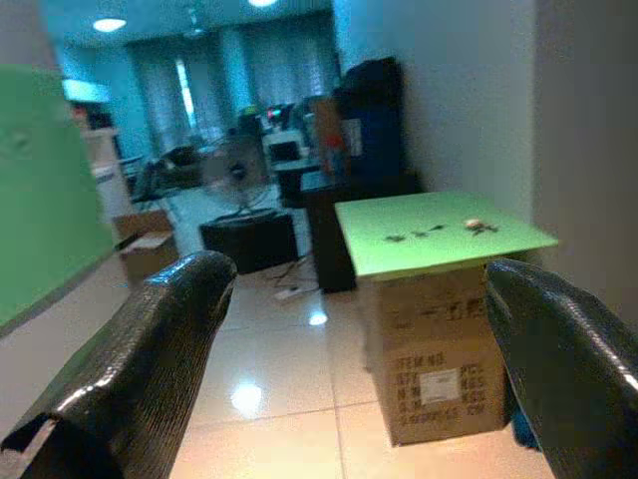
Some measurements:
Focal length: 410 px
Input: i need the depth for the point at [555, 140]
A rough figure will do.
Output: 37 in.
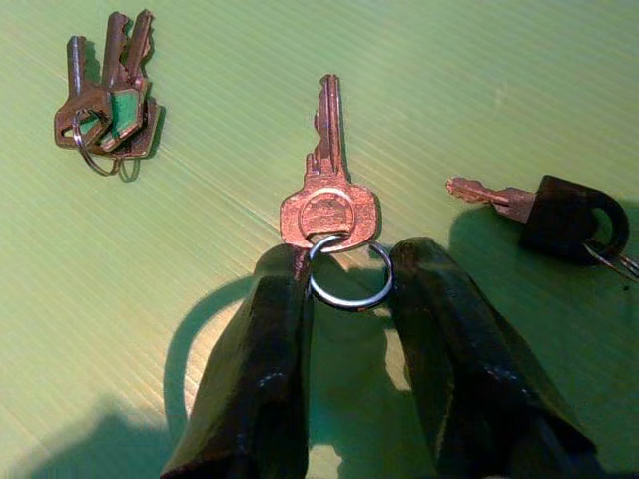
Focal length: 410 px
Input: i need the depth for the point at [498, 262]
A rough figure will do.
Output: 5 in.
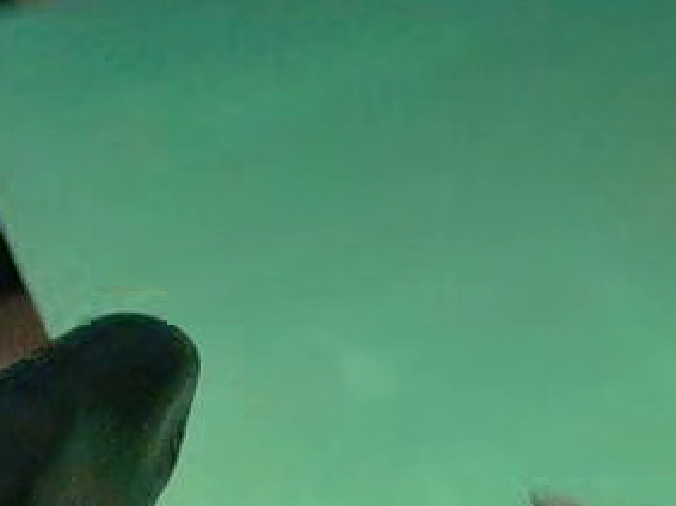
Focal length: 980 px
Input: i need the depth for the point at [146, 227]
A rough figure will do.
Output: 16 in.
